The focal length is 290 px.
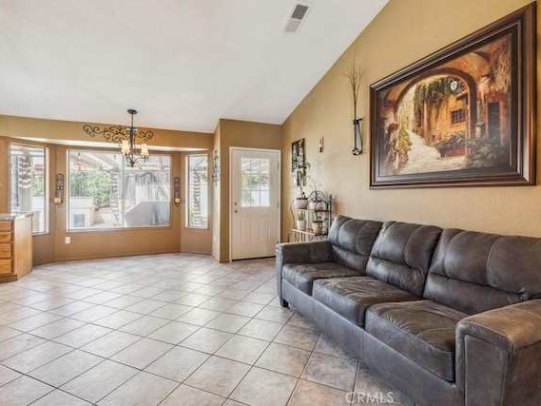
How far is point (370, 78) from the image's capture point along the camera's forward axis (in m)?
3.27

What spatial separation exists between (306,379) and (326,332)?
0.48 meters

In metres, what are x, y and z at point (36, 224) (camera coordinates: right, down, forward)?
(-4.14, 0.39, 5.11)

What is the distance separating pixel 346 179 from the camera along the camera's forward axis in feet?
12.1

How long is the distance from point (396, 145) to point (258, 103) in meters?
2.56

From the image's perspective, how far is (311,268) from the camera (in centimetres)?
284

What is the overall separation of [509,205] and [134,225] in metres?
5.90

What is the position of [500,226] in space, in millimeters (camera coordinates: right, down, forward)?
(1627, 168, 2038)

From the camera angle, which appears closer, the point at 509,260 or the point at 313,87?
the point at 509,260

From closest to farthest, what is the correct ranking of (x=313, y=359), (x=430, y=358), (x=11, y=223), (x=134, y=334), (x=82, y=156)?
(x=430, y=358), (x=313, y=359), (x=134, y=334), (x=11, y=223), (x=82, y=156)

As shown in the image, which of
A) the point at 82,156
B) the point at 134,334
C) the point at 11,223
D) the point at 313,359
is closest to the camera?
the point at 313,359

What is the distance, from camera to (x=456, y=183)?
2316 mm

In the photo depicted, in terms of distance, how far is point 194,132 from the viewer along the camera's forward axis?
568 cm

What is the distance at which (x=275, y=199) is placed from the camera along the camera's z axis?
5449 mm

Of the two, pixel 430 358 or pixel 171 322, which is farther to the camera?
pixel 171 322

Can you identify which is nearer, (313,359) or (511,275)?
(511,275)

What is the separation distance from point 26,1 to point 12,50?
0.83m

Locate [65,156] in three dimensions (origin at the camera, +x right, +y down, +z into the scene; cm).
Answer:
(-382, -87, 537)

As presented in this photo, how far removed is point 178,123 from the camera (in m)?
5.27

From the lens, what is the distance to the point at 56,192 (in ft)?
17.4

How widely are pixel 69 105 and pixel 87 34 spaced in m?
1.77

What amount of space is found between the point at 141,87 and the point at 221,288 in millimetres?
3011

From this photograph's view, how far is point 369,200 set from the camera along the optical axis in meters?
3.31
